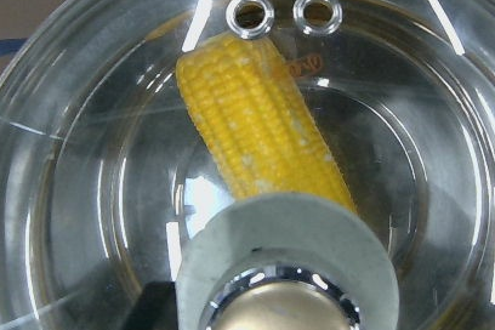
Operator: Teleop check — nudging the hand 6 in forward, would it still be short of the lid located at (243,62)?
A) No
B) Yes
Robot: A) No
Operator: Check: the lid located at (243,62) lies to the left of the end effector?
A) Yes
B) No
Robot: A) Yes
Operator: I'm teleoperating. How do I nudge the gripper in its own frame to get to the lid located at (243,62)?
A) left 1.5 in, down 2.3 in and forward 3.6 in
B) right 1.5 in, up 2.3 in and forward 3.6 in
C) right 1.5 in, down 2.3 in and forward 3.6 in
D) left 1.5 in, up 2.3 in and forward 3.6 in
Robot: D) left 1.5 in, up 2.3 in and forward 3.6 in
